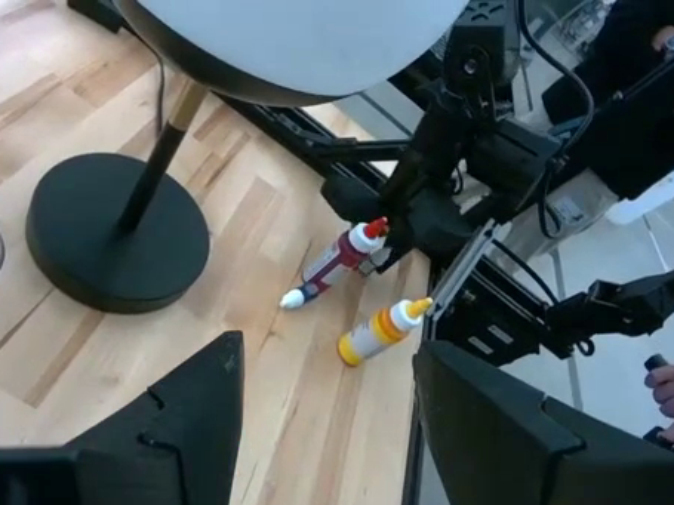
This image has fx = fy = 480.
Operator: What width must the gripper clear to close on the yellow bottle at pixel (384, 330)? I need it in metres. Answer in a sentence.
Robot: Side to side, the width of the yellow bottle at pixel (384, 330) is about 0.034 m.
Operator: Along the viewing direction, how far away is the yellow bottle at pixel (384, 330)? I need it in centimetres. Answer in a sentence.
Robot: Seen from the camera, the yellow bottle at pixel (384, 330) lies at a depth of 45.8 cm.
